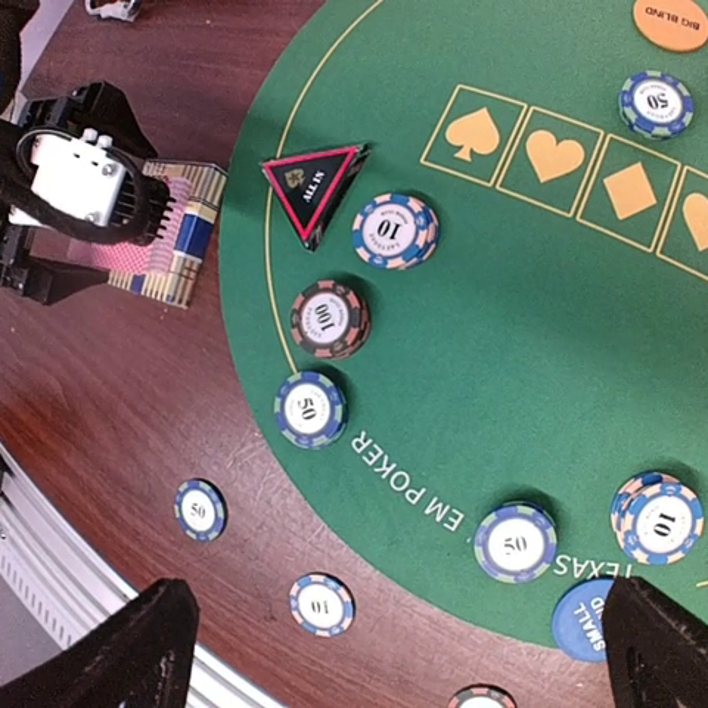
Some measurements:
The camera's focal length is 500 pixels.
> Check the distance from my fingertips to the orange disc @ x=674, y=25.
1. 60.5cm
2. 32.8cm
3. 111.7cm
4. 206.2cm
2
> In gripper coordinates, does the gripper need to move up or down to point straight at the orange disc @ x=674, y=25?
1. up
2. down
1
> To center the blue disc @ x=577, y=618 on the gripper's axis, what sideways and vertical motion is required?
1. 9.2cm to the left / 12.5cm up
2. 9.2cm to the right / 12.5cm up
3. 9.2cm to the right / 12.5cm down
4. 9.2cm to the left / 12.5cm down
3
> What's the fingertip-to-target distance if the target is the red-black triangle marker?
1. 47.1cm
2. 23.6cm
2
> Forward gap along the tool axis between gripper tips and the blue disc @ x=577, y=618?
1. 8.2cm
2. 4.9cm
1
